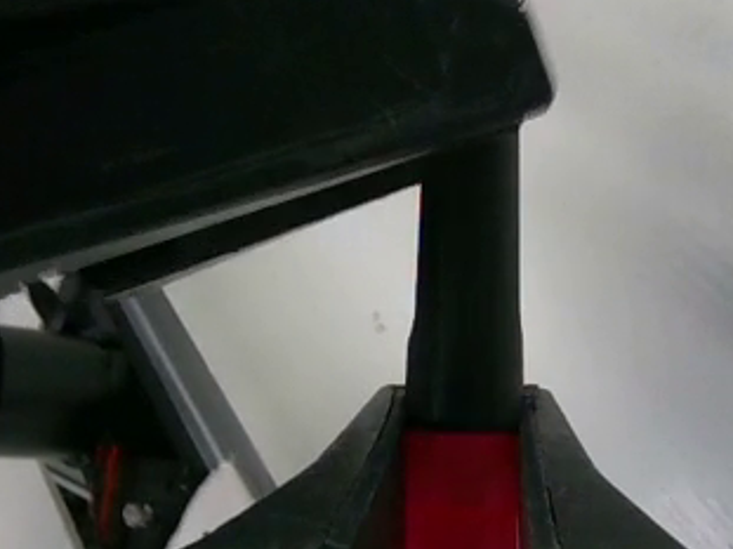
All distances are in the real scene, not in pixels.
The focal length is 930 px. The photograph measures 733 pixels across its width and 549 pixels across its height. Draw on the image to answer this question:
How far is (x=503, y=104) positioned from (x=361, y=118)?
1.6cm

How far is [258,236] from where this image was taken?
0.164 meters

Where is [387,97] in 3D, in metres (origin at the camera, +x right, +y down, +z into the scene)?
(0.003, -0.020, 0.104)

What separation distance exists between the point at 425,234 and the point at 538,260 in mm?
163

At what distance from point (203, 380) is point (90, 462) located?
0.087 metres

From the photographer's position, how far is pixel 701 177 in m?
0.244

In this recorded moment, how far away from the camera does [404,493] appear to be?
0.099m

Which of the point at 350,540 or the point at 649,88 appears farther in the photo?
the point at 649,88

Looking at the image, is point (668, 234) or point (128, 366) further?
point (128, 366)

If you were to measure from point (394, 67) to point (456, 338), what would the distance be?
0.037 metres

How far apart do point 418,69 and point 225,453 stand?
1.053 ft

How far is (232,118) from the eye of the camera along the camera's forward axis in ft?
0.337

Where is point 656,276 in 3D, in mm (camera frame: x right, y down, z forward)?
(80, 1, 249)

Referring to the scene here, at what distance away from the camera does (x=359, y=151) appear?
104 millimetres

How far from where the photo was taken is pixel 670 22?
26.2cm

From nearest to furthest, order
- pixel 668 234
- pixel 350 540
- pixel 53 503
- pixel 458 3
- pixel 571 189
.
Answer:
pixel 350 540 < pixel 458 3 < pixel 668 234 < pixel 571 189 < pixel 53 503

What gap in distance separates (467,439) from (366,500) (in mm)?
24

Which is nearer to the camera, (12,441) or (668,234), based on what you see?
(668,234)

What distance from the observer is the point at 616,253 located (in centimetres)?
26.2

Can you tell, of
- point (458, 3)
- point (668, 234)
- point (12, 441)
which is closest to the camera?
point (458, 3)

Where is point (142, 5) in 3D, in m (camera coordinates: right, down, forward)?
(-0.023, -0.029, 0.103)

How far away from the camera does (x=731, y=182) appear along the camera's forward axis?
236mm

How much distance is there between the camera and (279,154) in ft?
0.337
